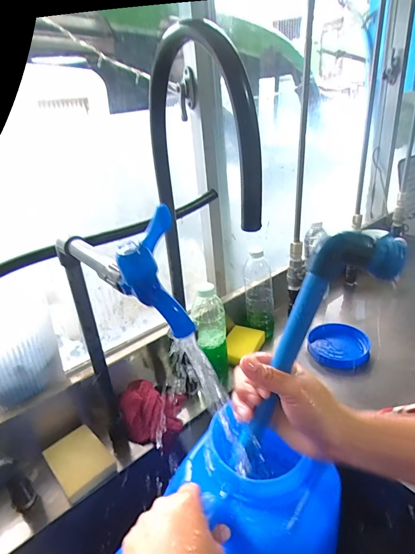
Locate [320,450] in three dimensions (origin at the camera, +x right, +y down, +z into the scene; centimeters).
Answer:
(10.3, 15.8, 31.8)

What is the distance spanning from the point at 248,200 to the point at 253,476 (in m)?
0.27

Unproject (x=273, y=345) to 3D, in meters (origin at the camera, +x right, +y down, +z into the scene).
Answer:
(0.151, 0.157, 0.798)

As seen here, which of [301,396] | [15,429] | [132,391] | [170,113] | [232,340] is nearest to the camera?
[301,396]

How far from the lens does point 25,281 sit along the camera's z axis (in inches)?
21.66

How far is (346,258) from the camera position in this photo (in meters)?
0.29

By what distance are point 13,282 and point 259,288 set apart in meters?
0.47

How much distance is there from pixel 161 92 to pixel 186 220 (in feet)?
1.25

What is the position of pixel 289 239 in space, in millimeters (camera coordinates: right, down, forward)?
(237, -108, 1012)

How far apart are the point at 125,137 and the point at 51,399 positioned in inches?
17.68

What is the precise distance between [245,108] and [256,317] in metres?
0.52

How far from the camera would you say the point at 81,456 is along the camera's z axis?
52.5 centimetres

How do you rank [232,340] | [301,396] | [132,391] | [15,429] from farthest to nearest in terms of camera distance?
[232,340] > [132,391] > [15,429] > [301,396]

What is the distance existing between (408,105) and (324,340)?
77.5 centimetres

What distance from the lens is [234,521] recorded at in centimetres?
34.3

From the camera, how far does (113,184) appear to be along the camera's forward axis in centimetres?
64.2

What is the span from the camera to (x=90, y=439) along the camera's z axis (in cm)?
55.0

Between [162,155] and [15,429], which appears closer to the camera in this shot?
[162,155]

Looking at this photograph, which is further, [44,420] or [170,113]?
[170,113]

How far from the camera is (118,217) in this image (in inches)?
26.78

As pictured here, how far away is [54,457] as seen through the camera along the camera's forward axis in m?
0.53

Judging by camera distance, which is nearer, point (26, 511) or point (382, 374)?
point (26, 511)

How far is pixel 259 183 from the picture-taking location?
32.7cm
